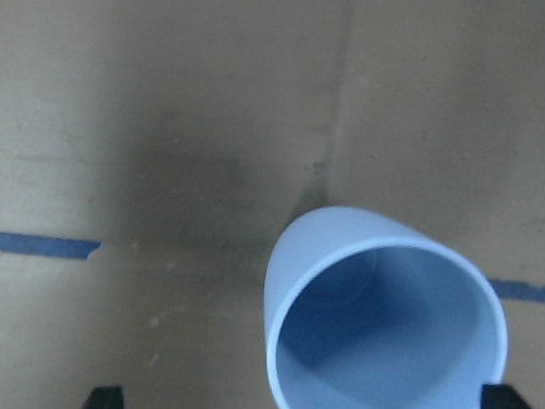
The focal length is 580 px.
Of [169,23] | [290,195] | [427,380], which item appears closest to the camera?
[427,380]

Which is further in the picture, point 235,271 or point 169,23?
point 235,271

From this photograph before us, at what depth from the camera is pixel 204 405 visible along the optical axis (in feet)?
0.996

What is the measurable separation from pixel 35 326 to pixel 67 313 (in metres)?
0.017

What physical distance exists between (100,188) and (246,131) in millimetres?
74

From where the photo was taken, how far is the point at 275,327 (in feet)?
0.598

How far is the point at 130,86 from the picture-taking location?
26.6 centimetres

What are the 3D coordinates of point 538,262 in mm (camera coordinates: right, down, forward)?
(135, 29, 299)

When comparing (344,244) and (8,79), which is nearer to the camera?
(344,244)

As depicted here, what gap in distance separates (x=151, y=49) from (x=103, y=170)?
61mm

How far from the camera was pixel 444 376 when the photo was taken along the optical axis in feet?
0.717

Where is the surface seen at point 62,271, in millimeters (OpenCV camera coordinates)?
(-102, 32, 283)

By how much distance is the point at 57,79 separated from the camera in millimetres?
263

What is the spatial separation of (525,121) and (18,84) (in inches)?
9.46

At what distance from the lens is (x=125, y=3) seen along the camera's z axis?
0.846ft

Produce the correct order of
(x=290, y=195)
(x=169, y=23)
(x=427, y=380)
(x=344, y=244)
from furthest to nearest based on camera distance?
(x=290, y=195) → (x=169, y=23) → (x=427, y=380) → (x=344, y=244)

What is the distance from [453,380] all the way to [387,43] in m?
0.150

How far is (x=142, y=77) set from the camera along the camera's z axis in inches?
10.45

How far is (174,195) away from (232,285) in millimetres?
53

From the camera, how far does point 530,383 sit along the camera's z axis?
0.314 metres

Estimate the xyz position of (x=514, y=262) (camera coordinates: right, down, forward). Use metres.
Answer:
(0.122, 0.029, 0.298)

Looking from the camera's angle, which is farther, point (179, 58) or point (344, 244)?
point (179, 58)

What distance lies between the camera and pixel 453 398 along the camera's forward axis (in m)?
0.208
